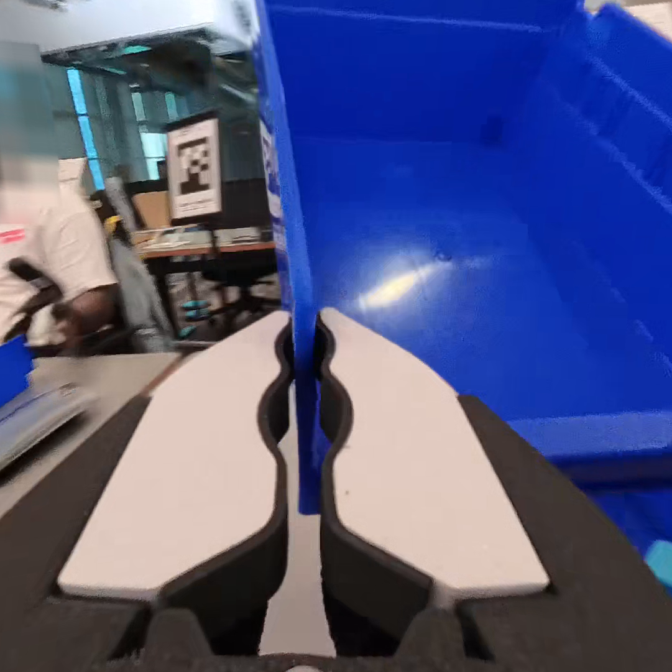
[INFO] farther from viewpoint the surface at <368, 55> vs the surface at <413, 508>: surface at <368, 55>
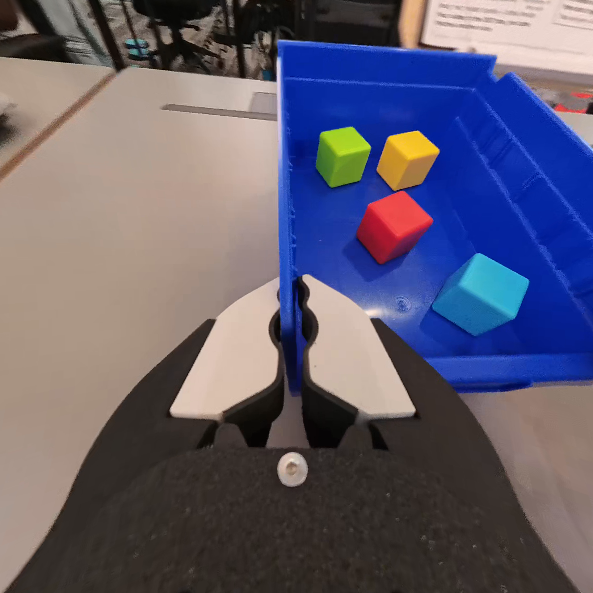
[INFO] farther from viewpoint the cyan cube at <480, 293> vs the green cube at <342, 156>: green cube
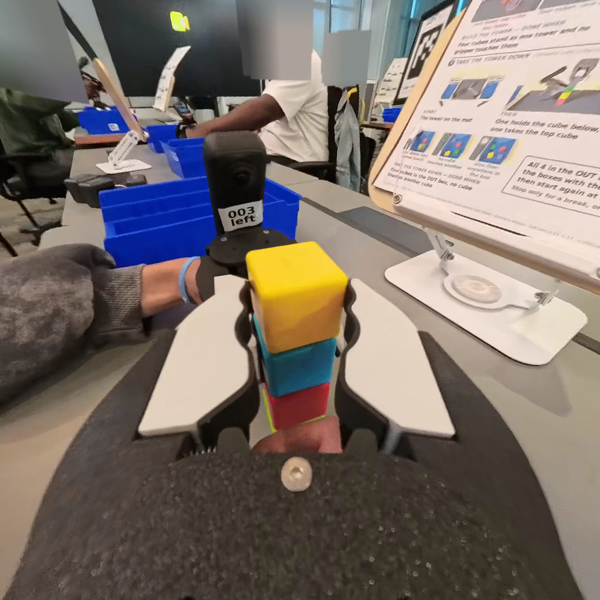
[INFO] farther from viewpoint the white stand at <487, 311> vs the surface at <347, 229>: surface at <347, 229>
